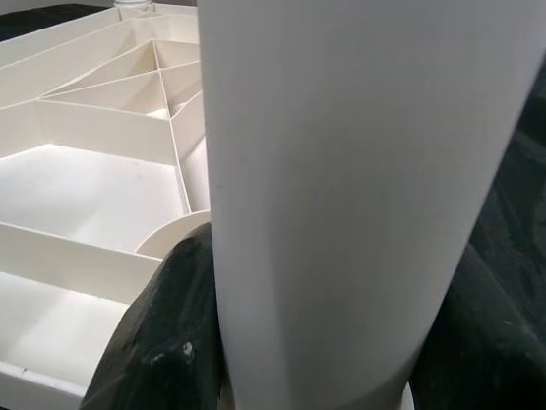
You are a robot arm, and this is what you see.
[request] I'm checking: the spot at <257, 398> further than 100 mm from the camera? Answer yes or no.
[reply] no
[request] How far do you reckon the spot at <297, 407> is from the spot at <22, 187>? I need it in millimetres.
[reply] 246
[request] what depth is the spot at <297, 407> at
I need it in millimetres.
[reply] 64
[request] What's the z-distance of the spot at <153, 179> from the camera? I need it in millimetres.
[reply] 259
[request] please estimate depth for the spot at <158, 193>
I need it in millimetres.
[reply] 249
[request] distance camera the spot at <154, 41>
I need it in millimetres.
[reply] 383
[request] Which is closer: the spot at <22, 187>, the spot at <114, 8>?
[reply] spot at <22, 187>
